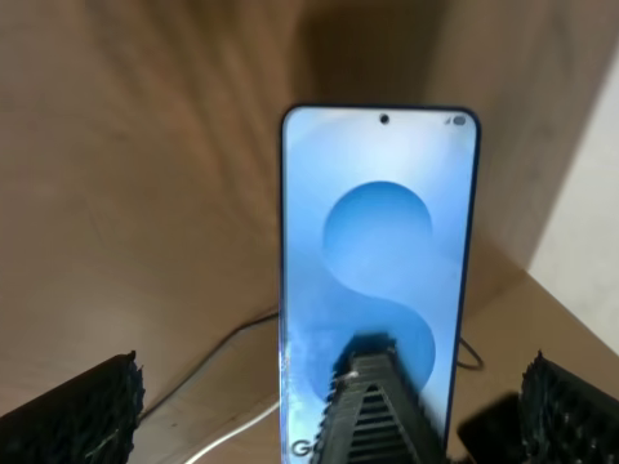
**Question:** The point at (575, 44) — depth (inches)? Reply in plain English.
**Answer:** That's 12.3 in.

**Question:** In this image, is the point at (397, 27) over 20 in away from the camera? (Y/N)
**Answer:** N

**Question:** What's the depth of the point at (116, 346) in this frame (inches)? Reply in plain English.
**Answer:** I'd say 11.0 in.

**Question:** Seen from the camera, which is farther off, the point at (200, 65) or the point at (534, 244)? Reply in plain English.
**Answer:** The point at (534, 244) is further.

